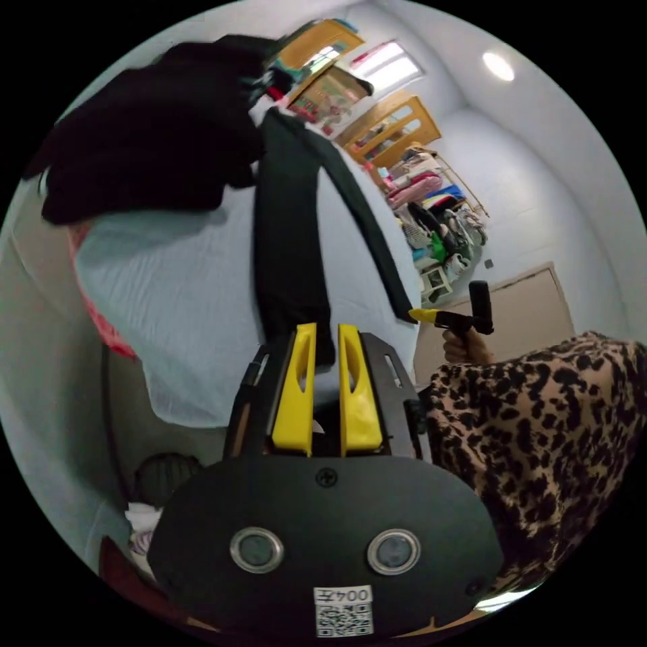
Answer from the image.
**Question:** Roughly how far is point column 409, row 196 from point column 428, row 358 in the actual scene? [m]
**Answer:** 2.447 metres.

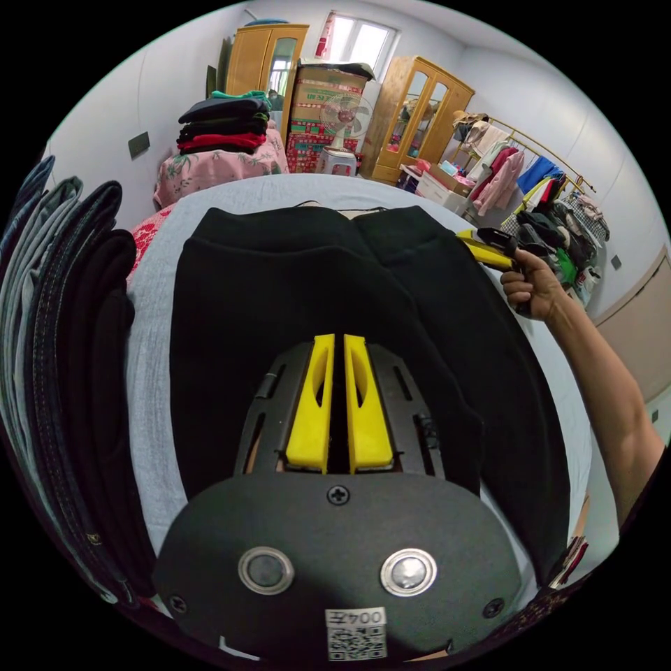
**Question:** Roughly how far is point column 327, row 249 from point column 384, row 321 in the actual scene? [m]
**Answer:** 0.101 metres.

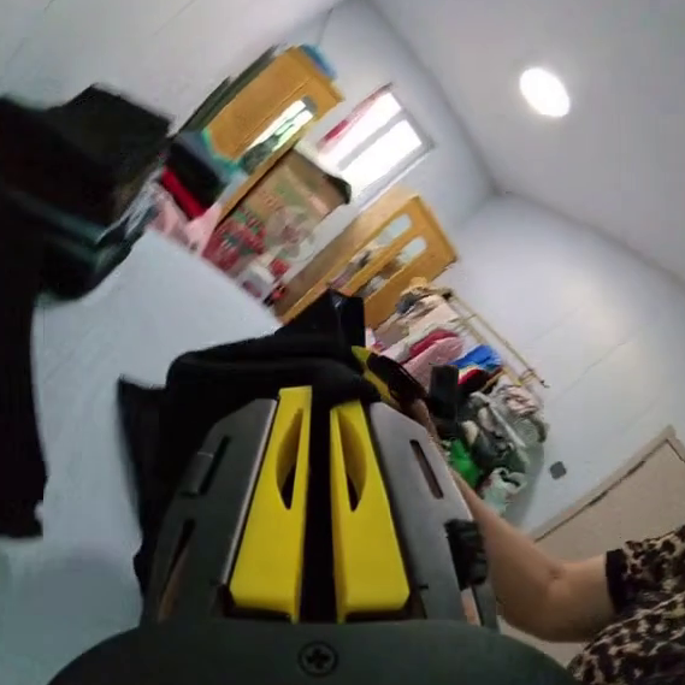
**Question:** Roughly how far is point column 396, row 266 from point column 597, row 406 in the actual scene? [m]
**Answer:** 2.894 metres.

